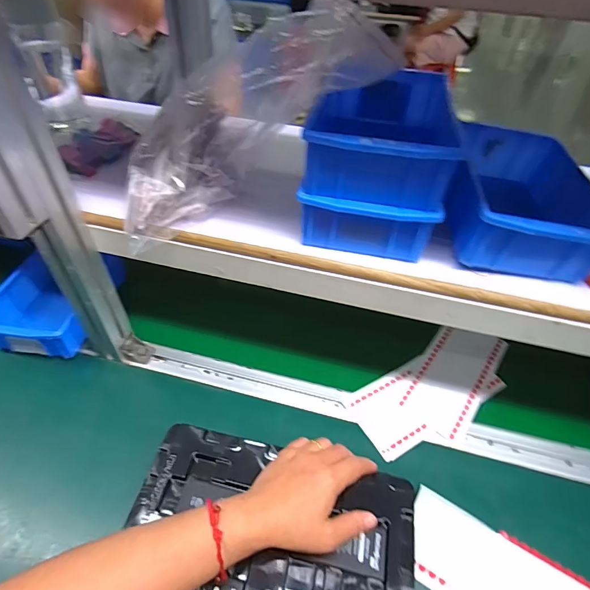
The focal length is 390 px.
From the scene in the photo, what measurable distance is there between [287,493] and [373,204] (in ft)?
0.919

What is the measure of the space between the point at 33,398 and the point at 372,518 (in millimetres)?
453

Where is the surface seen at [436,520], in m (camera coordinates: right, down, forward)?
(0.154, 0.245, 0.436)

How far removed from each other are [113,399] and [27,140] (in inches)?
12.96

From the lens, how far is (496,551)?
416 mm

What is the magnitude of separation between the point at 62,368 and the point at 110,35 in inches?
31.84

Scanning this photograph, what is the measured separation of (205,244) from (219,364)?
0.227m

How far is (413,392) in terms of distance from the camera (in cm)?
54.8

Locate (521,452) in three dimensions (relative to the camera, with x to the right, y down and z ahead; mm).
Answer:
(288, 199, 507)

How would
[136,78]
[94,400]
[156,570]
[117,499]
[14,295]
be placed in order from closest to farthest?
[156,570] → [117,499] → [94,400] → [14,295] → [136,78]

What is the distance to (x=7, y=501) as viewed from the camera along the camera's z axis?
43.9cm

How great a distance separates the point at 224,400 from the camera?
0.536 meters

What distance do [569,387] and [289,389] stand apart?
0.395 metres

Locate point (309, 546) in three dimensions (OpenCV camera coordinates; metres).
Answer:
(0.013, 0.223, 0.355)

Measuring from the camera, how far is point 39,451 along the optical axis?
18.68 inches

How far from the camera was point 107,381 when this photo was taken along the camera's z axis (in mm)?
540

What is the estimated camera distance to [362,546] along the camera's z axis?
38.4 cm

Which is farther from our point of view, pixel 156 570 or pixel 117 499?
pixel 117 499

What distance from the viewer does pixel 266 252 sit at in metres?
0.410

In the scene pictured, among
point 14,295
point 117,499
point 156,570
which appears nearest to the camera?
point 156,570

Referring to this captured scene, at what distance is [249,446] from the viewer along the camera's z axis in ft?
1.450

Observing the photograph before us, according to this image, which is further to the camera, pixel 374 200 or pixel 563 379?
pixel 563 379

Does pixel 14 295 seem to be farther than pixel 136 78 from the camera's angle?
No
